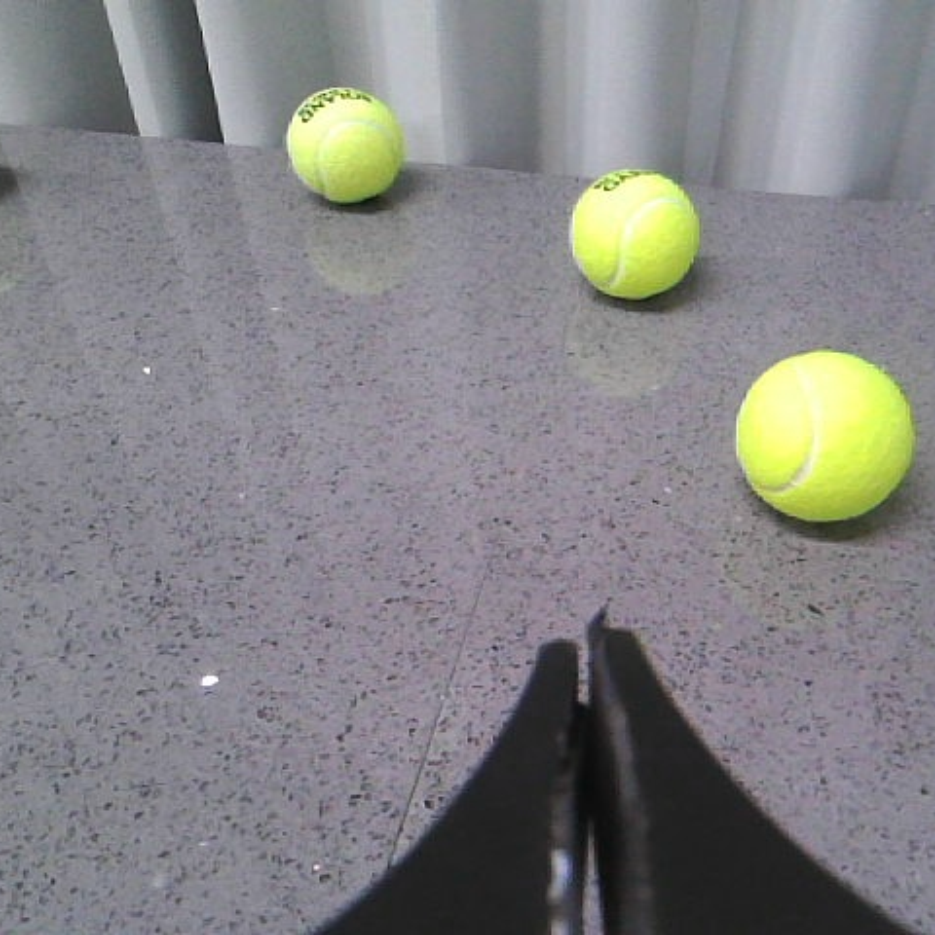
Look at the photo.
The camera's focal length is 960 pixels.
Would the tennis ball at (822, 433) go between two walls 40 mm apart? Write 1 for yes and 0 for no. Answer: 0
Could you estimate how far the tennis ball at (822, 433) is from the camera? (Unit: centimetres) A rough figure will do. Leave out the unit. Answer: 35
